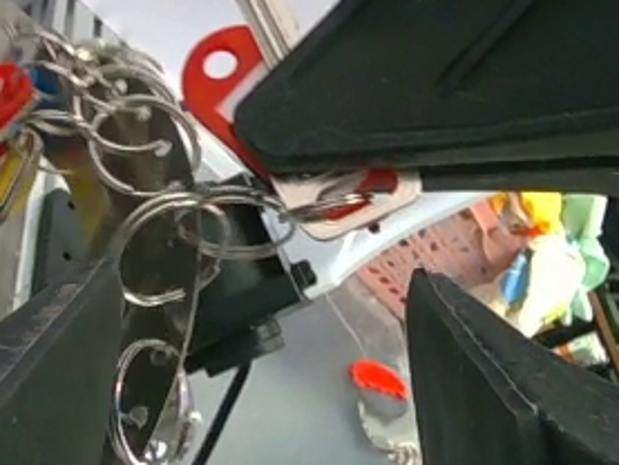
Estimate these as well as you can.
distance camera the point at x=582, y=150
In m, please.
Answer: 0.145 meters.
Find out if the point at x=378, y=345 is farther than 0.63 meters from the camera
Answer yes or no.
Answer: Yes.
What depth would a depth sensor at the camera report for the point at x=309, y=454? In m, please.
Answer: 0.682 meters.
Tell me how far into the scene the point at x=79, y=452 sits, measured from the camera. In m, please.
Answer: 0.120 meters.
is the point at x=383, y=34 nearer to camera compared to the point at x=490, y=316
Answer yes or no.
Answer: No.
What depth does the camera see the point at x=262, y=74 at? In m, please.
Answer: 0.158 meters.
